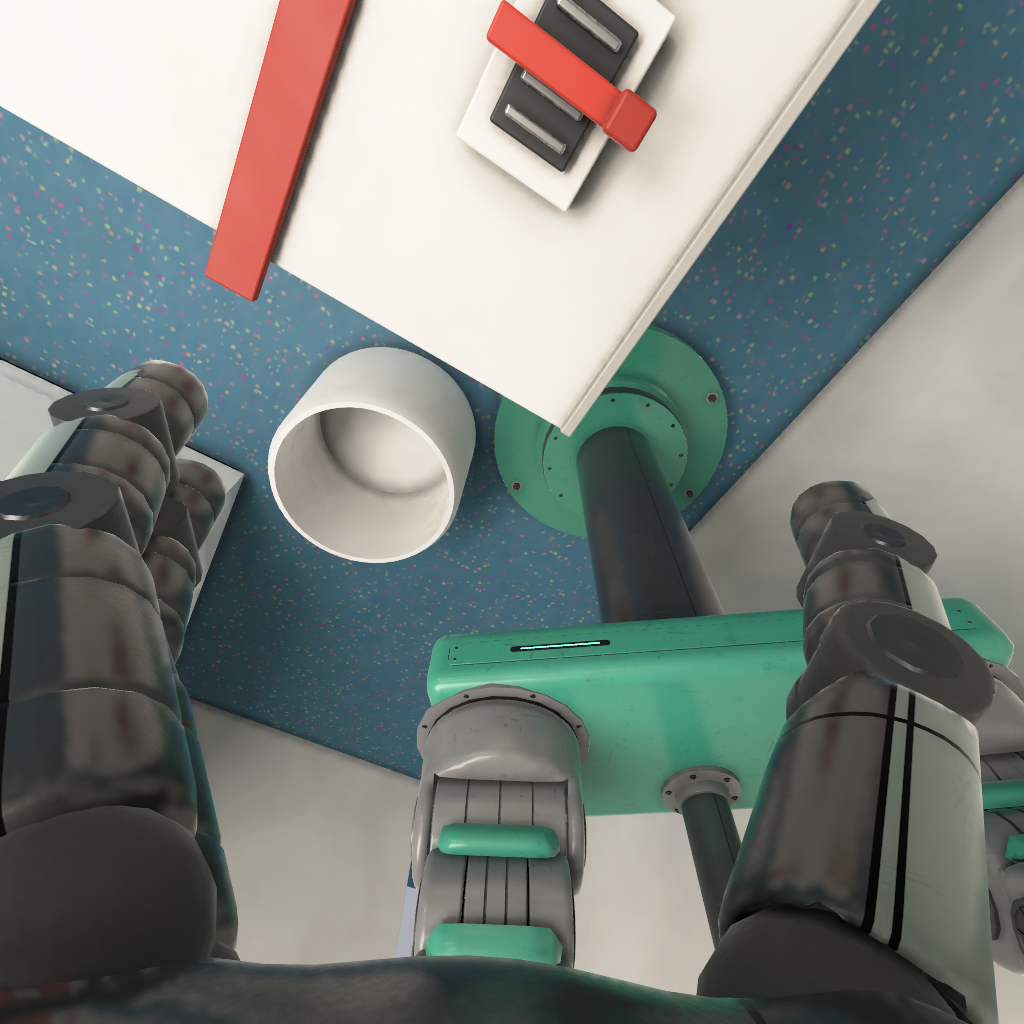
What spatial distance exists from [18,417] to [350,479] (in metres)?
0.67

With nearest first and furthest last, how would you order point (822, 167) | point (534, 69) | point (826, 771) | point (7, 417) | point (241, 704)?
point (826, 771) < point (534, 69) < point (822, 167) < point (7, 417) < point (241, 704)

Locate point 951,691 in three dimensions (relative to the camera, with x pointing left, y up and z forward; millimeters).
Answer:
(-56, -23, 71)

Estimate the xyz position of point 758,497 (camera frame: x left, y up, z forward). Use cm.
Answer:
(-57.3, 3.4, 129.2)

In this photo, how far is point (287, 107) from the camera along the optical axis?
0.34 m

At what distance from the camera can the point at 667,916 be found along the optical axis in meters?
0.98

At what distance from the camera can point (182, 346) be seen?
1.25 m

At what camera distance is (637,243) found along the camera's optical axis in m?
0.39

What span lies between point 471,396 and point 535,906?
104.8 cm

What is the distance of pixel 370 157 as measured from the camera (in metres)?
0.36

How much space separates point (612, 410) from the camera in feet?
3.80

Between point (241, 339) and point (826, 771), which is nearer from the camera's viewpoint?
point (826, 771)

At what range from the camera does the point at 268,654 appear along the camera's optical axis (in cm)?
176.7

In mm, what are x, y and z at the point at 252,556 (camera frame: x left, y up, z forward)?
(728, -125, 1560)

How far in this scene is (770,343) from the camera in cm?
121.5

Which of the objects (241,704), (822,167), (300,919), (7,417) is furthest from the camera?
(241,704)

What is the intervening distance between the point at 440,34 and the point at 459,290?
143 millimetres

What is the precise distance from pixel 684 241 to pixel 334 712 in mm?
1904

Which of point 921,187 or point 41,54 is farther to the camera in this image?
point 921,187

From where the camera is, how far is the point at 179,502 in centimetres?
11.2

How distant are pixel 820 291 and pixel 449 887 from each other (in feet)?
4.10

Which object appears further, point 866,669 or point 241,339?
point 241,339

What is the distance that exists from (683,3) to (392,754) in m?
2.14
